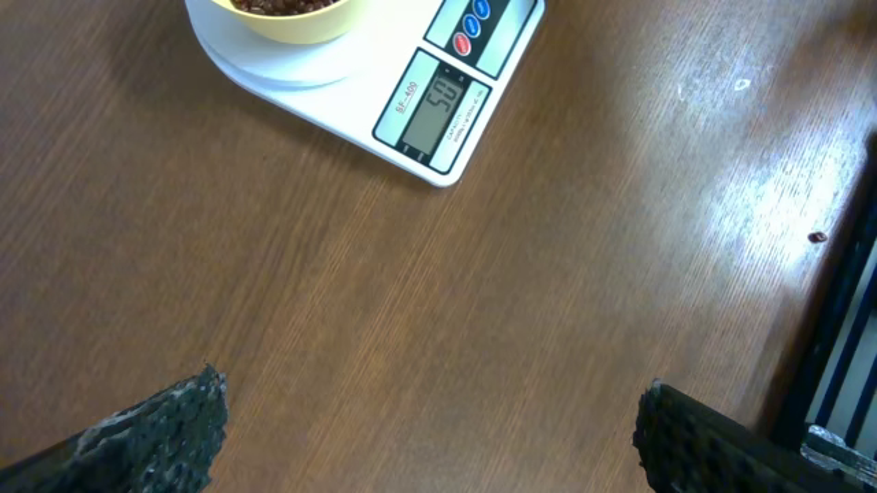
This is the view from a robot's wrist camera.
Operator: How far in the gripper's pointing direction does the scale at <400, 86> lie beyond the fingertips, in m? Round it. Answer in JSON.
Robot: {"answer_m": 0.23}
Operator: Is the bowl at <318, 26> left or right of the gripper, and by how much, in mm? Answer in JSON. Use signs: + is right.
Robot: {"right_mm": -65}
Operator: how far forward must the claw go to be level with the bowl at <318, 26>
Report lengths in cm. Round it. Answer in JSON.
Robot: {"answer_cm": 20}
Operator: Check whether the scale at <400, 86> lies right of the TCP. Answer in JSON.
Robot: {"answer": false}
